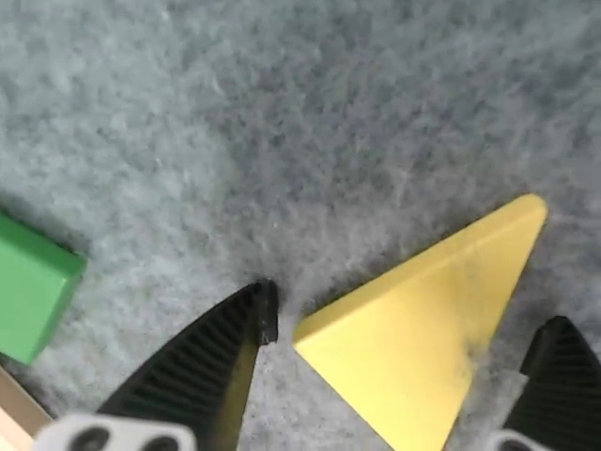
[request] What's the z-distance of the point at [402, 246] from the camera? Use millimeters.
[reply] Roughly 110 millimeters
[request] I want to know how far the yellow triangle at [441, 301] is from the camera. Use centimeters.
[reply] Roughly 11.2 centimeters
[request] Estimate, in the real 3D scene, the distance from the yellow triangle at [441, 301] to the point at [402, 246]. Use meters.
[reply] Roughly 0.018 meters
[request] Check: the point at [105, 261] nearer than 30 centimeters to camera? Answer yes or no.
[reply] Yes
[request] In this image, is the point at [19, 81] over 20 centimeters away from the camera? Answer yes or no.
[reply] No
